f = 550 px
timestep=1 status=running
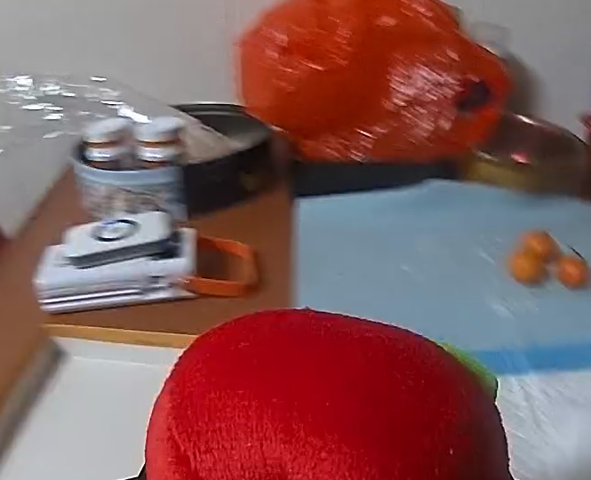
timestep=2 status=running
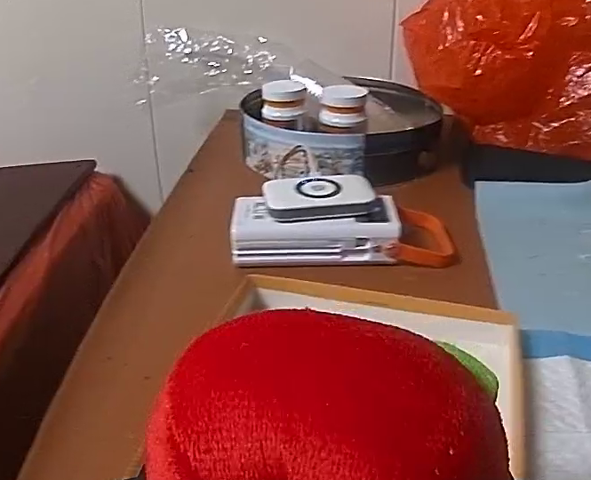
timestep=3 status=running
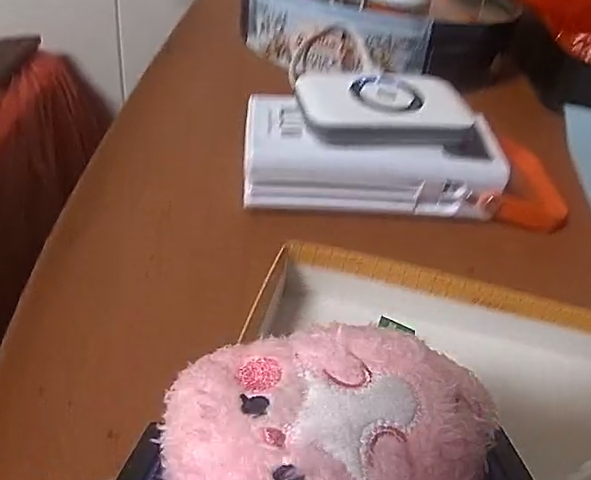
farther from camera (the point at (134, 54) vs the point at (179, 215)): the point at (134, 54)
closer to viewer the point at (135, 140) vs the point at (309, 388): the point at (309, 388)
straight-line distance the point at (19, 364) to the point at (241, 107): 23.7 centimetres
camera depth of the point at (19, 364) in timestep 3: 21.6 centimetres
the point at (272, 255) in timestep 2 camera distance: 47.8 centimetres
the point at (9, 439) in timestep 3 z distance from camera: 19.0 centimetres
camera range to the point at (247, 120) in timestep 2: 64.5 centimetres
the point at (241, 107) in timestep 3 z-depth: 38.2 centimetres
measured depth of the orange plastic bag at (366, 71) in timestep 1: 58.2 centimetres
